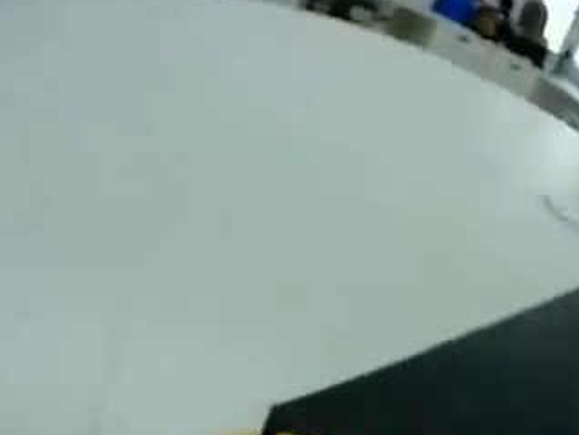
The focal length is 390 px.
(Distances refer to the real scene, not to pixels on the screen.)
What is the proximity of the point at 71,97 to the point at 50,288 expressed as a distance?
0.236 metres

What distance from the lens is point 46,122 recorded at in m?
0.292

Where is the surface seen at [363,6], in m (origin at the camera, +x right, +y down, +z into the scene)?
(0.781, -2.210, 3.538)

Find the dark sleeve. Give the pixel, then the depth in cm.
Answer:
[467, 419], 17.6 cm

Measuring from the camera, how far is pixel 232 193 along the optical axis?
0.902ft

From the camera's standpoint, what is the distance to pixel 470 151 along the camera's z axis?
0.468 metres

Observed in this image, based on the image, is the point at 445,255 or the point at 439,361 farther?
the point at 445,255

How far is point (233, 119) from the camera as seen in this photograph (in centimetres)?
35.7

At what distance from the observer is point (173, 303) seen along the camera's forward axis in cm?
19.8

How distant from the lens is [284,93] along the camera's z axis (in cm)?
42.7

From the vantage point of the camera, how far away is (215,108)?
1.198 ft

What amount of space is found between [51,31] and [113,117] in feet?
1.098

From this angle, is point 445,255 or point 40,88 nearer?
point 445,255

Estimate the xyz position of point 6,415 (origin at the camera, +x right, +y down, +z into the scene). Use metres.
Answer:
(-0.130, 0.087, 0.124)

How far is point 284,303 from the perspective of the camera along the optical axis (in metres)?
0.217

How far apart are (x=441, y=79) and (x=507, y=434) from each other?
2.277 ft

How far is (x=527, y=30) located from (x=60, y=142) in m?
5.015

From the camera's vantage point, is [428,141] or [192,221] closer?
[192,221]
